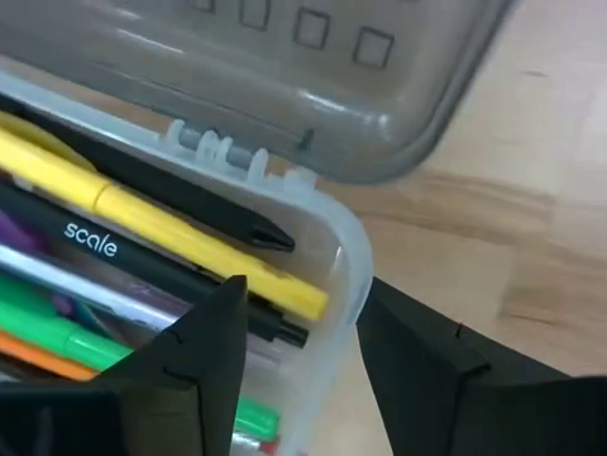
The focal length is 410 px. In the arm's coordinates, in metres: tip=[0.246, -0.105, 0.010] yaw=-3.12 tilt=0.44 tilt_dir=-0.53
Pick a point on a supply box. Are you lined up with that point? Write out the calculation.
Supply box: at (343, 274)
Where the gripper would land: (314, 295)
Error right in the picture ~ 0.004 m
Error up in the picture ~ 0.002 m
Picture right, in the arm's axes = (cos(yaw), sin(yaw)) = (cos(-3.12), sin(-3.12)) = (-1.000, -0.022)
Picture up, in the arm's axes = (-sin(yaw), cos(yaw)) = (0.022, -1.000)
Move = error right * picture right + error up * picture up = 0.004 * (-1.000, -0.022) + 0.002 * (0.022, -1.000) = (-0.004, -0.002) m
Target = tip + move = (0.246, -0.105) + (-0.004, -0.002) = (0.242, -0.107) m
Length of the move = sqrt((-0.004)**2 + (-0.002)**2) = 0.004 m
Lined up (within 0.02 m)? 0.004 < 0.02, so yes
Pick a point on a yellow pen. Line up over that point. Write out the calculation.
Yellow pen: at (122, 202)
Where the gripper would land: (314, 295)
Error right in the picture ~ -0.051 m
Error up in the picture ~ 0.025 m
Picture right, in the arm's axes = (cos(yaw), sin(yaw)) = (cos(-3.12), sin(-3.12)) = (-1.000, -0.022)
Picture up, in the arm's axes = (-sin(yaw), cos(yaw)) = (0.022, -1.000)
Move = error right * picture right + error up * picture up = -0.051 * (-1.000, -0.022) + 0.025 * (0.022, -1.000) = (0.052, -0.024) m
Target = tip + move = (0.246, -0.105) + (0.052, -0.024) = (0.298, -0.129) m
Length of the move = sqrt(0.052**2 + (-0.024)**2) = 0.057 m
Lined up to begin with (within 0.02 m)? 0.057 >= 0.02, so no
